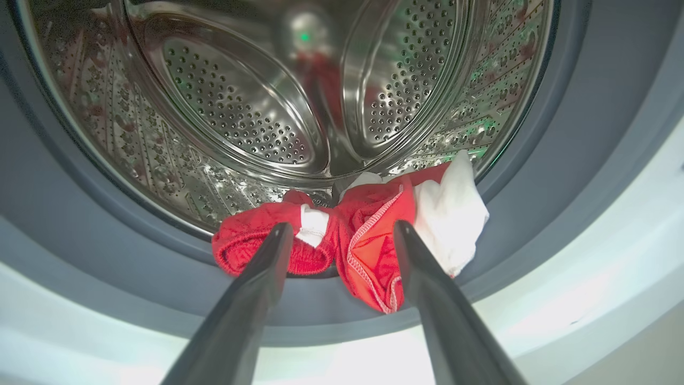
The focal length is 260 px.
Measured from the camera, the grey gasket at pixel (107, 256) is 6.5 inches away.
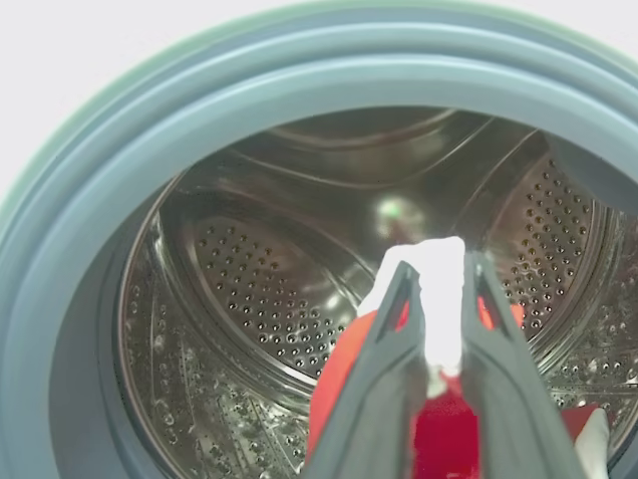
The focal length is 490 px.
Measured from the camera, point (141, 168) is 6.3 inches away.
